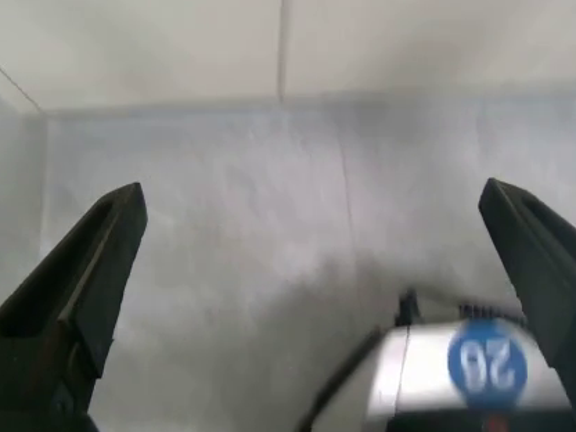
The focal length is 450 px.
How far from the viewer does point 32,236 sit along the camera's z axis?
2.401 feet

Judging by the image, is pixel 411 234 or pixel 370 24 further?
pixel 411 234

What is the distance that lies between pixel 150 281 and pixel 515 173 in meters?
0.706

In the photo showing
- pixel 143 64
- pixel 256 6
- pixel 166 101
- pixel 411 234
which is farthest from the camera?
pixel 411 234

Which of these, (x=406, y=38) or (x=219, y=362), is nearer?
(x=406, y=38)

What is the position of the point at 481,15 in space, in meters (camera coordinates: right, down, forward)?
(0.253, -0.263, 0.588)

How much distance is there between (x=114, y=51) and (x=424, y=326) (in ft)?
1.736

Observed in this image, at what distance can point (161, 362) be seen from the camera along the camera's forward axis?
731 mm

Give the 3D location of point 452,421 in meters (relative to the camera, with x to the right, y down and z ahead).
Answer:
(0.194, 0.243, 0.528)

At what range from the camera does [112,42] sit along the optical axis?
0.561 m

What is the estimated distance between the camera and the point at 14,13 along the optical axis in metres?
0.495

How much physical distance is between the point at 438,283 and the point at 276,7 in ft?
1.741

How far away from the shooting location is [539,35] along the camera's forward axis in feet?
2.107

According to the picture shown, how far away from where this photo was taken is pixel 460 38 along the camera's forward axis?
0.632 m

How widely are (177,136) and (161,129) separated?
0.034 metres

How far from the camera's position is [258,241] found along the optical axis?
2.599 feet

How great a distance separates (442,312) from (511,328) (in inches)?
3.34

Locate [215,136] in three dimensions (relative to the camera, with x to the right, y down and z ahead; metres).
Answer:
(-0.136, -0.149, 0.835)

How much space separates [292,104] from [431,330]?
19.83 inches

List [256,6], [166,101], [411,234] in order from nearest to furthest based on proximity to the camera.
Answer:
[256,6], [166,101], [411,234]

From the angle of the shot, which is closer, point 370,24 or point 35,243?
point 370,24

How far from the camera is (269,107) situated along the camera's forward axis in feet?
2.827

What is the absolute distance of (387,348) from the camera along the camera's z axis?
53.8cm
